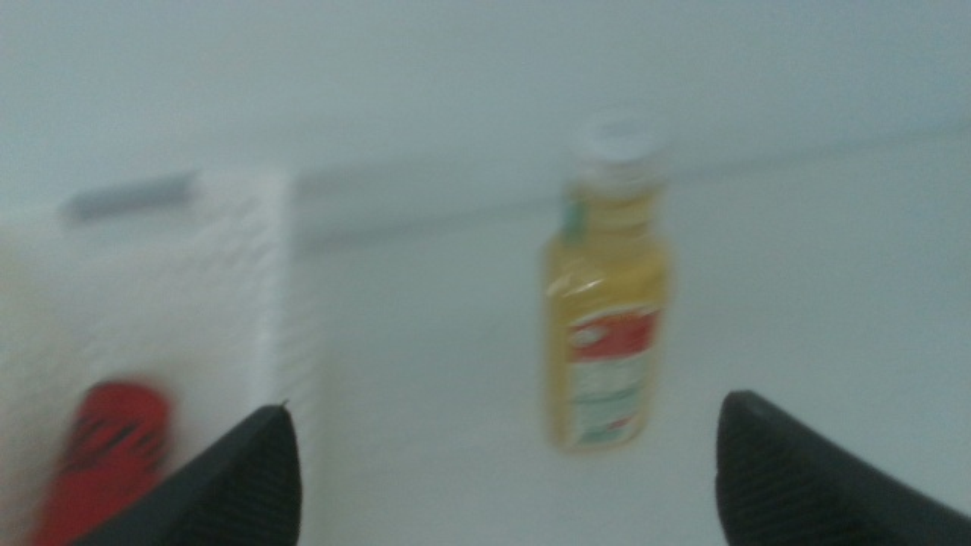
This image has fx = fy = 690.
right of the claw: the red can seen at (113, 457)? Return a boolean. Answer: false
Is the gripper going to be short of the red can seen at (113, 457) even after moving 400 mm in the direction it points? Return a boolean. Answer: false
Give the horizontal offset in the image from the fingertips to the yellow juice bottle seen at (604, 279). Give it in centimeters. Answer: 5.0 cm to the right
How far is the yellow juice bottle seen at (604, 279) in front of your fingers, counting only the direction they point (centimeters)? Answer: 18.8 cm
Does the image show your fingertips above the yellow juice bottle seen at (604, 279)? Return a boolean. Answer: false
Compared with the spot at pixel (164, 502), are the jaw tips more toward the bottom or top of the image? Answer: top
